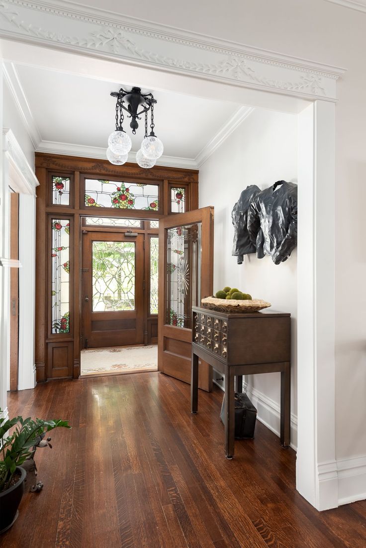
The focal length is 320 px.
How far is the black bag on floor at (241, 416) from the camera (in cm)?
252.1
